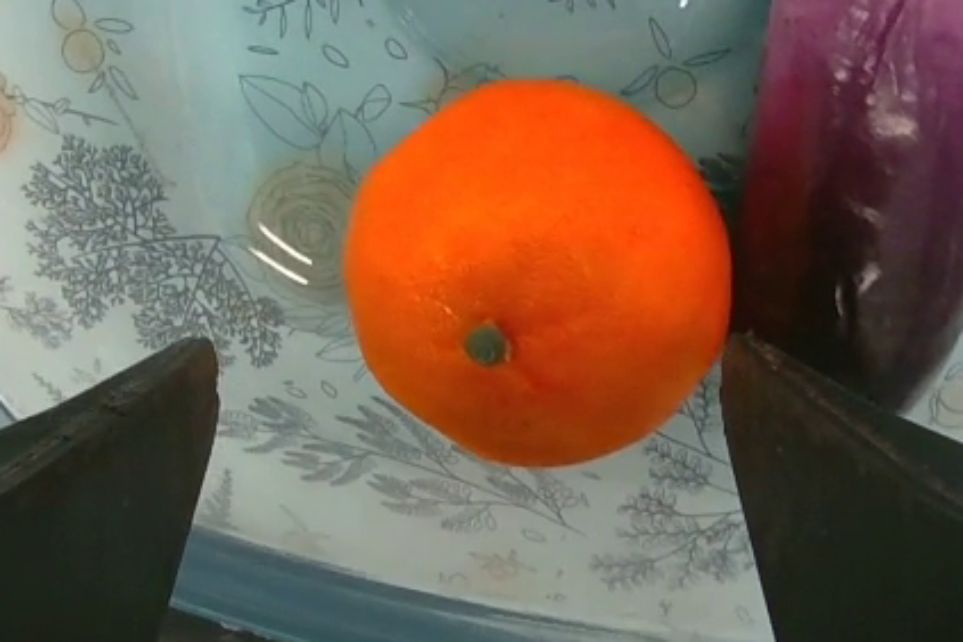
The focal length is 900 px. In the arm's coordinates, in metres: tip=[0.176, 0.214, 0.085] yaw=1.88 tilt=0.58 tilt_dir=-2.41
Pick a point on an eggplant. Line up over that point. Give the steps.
Eggplant: at (889, 39)
Spot straight below the gripper: (469, 356)
Error right in the image ≈ 0.063 m
Error up in the image ≈ 0.051 m
Image right, in the arm's axes = (cos(yaw), sin(yaw)) = (cos(1.88), sin(1.88)) = (-0.304, 0.953)
Image up, in the arm's axes = (-sin(yaw), cos(yaw)) = (-0.953, -0.304)
Move = error right × image right + error up × image up = 0.063 × (-0.304, 0.953) + 0.051 × (-0.953, -0.304) = (-0.068, 0.045) m
Goal = tip + move = (0.176, 0.214) + (-0.068, 0.045) = (0.108, 0.259) m
Length of the move = √((-0.068)² + 0.045²) = 0.082 m
Lined up before the move (within 0.02 m)? 0.082 ≥ 0.02, so no
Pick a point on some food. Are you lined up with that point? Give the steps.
Food: at (538, 244)
Spot straight below the gripper: (469, 356)
Error right in the image ≈ 0.009 m
Error up in the image ≈ 0.019 m
Image right, in the arm's axes = (cos(yaw), sin(yaw)) = (cos(1.88), sin(1.88)) = (-0.304, 0.953)
Image up, in the arm's axes = (-sin(yaw), cos(yaw)) = (-0.953, -0.304)
Move = error right × image right + error up × image up = 0.009 × (-0.304, 0.953) + 0.019 × (-0.953, -0.304) = (-0.021, 0.003) m
Goal = tip + move = (0.176, 0.214) + (-0.021, 0.003) = (0.155, 0.217) m
Length of the move = √((-0.021)² + 0.003²) = 0.021 m
Lined up (within 0.02 m)? 0.021 ≥ 0.02, so no
